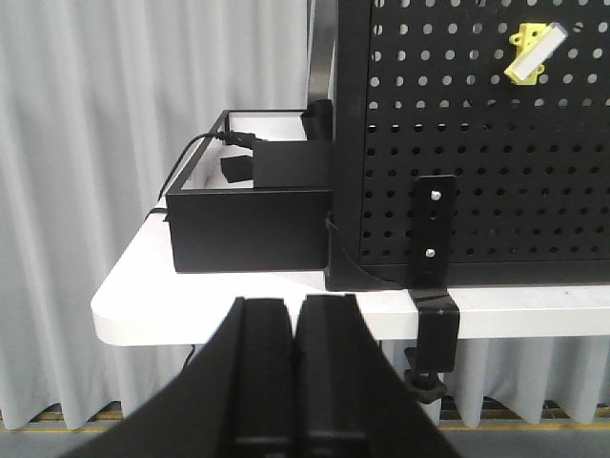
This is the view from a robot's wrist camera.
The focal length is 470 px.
the clamp bracket seen at (436,285) depth (from camera) - 362 millimetres
distance from the black box seen at (248,215) to the spot at pixel (390,426) - 312 millimetres
estimated 3D distance, the spot at pixel (217,82) to the clamp bracket seen at (436,285) - 795 millimetres
depth to the black box seen at (248,215) - 377 millimetres
